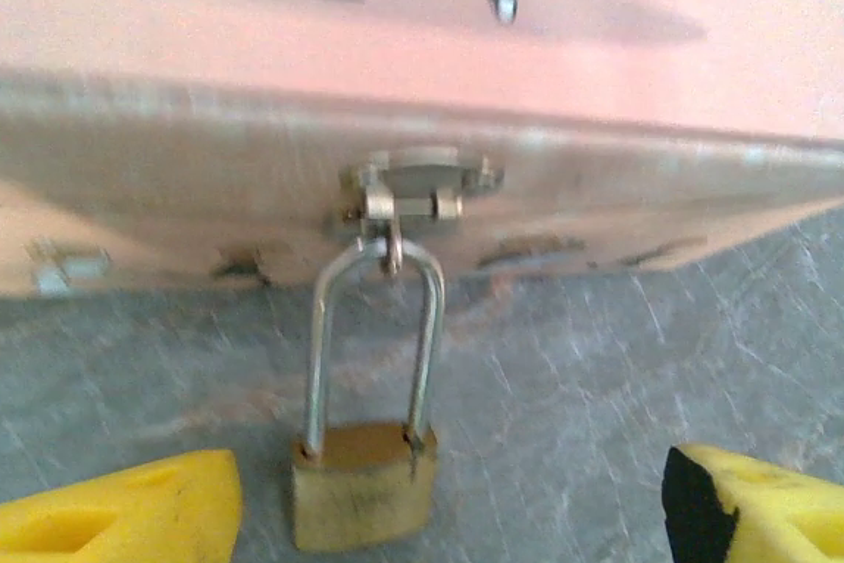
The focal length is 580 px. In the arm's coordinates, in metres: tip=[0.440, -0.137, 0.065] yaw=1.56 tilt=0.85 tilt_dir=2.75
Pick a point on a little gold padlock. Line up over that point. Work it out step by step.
Little gold padlock: pixel (363, 484)
Spot straight below the gripper: (399, 473)
Error right in the image: about -0.007 m
Error up in the image: about -0.002 m
Image right, in the arm's axes = (cos(yaw), sin(yaw)) = (cos(1.56), sin(1.56)) = (0.011, 1.000)
Image up, in the arm's axes = (-sin(yaw), cos(yaw)) = (-1.000, 0.011)
Move = error right * image right + error up * image up = -0.007 * (0.011, 1.000) + (-0.002) * (-1.000, 0.011) = (0.002, -0.007) m
Goal = tip + move = (0.440, -0.137) + (0.002, -0.007) = (0.442, -0.144) m
Distance to move = sqrt(0.002^2 + (-0.007)^2) = 0.007 m
Lined up already (within 0.02 m)? 0.007 < 0.02, so yes
